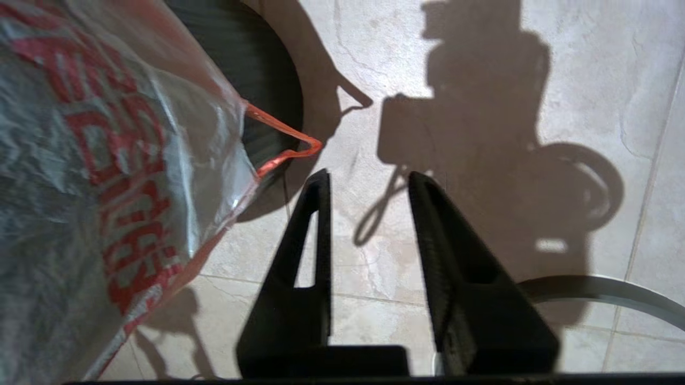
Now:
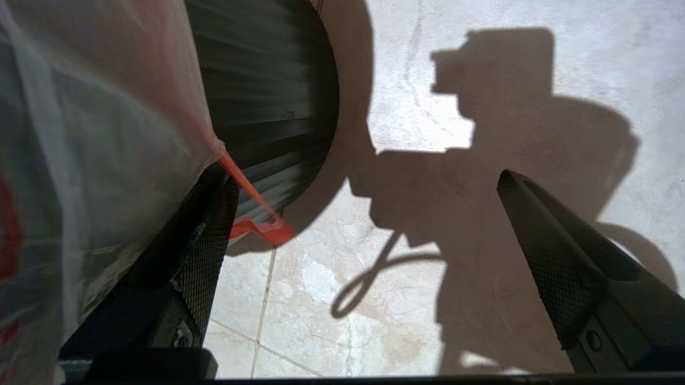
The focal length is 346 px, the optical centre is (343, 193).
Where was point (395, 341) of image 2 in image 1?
[398, 248]
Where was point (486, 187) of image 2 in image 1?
[422, 105]
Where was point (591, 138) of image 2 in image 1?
[481, 43]
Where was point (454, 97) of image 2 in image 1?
[378, 46]
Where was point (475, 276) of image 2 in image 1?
[438, 175]
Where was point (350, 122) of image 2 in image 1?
[312, 90]
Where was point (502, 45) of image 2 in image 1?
out of view
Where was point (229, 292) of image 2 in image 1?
[264, 255]
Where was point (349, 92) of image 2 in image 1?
[304, 68]
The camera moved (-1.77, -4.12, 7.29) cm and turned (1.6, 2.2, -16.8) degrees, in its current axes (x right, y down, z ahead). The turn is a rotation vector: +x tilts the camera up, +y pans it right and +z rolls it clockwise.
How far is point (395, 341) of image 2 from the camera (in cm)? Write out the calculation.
In image 1: (398, 248)
Lens distortion: small
Without the rotation = (398, 248) rotated by (-1.6, -2.2, 16.8) degrees = (365, 269)
Parallax in y = 269 - 341 = -72 px
Pixels from centre = 269 - 193 = 76 px
Depth = (focal length * move down - pixels from centre * move ahead) / parallax = (346 * (-4.12) - 76 * 7.29) / (-72) = (-1425.52 - 554.04) / (-72) = -1979.56 / (-72) = 27.5 cm
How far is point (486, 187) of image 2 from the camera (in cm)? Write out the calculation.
In image 1: (422, 105)
Lens distortion: small
Without the rotation = (422, 105) rotated by (-1.6, -2.2, 16.8) degrees = (428, 140)
Parallax in x = 428 - 486 = -58 px
Pixels from centre = 428 - 343 = 85 px
Depth = (focal length * move right - pixels from centre * move ahead) / parallax = (346 * (-1.77) - 85 * 7.29) / (-58) = (-612.42 - 619.65) / (-58) = -1232.07 / (-58) = 21.2 cm
